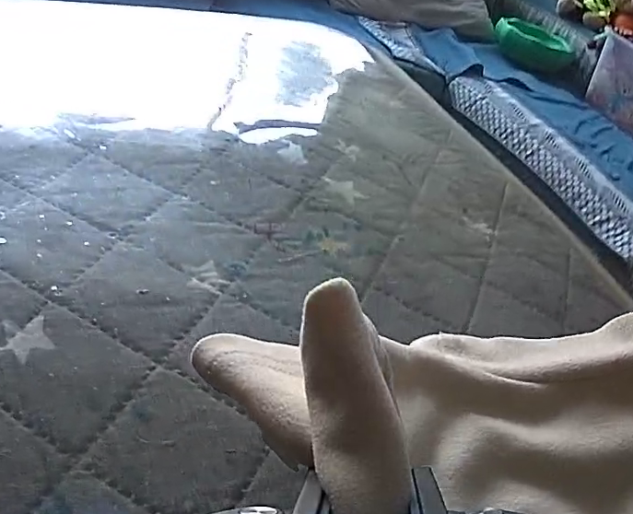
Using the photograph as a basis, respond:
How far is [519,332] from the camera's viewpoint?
0.34 m

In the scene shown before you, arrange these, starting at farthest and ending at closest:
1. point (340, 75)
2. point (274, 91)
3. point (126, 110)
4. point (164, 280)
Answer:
point (340, 75) > point (274, 91) > point (126, 110) > point (164, 280)

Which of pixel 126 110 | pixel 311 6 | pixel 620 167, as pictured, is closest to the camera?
pixel 126 110

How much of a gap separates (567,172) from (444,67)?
0.52m

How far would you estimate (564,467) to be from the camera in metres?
0.19

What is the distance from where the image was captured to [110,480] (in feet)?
0.68

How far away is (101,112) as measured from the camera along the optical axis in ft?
1.29

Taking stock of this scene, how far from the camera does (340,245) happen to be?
1.169 ft

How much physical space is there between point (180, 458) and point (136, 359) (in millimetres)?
47

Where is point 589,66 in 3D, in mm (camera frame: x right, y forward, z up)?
(861, 2025, 628)

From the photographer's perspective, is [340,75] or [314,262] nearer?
[314,262]

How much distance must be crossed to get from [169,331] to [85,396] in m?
0.05

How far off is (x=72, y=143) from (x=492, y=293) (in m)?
0.24

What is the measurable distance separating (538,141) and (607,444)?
150.1 centimetres

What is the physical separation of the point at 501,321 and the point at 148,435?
197mm

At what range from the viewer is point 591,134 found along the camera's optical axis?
1732 millimetres

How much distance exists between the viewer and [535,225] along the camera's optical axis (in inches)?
17.80

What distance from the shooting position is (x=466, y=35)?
2.12 m

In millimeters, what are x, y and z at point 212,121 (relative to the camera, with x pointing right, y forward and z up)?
(-66, 425, 86)

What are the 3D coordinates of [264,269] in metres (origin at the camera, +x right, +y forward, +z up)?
(-0.024, 0.321, -0.006)

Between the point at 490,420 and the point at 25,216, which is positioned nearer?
the point at 490,420

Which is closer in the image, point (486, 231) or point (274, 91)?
point (486, 231)

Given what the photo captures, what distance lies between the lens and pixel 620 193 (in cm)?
147.2
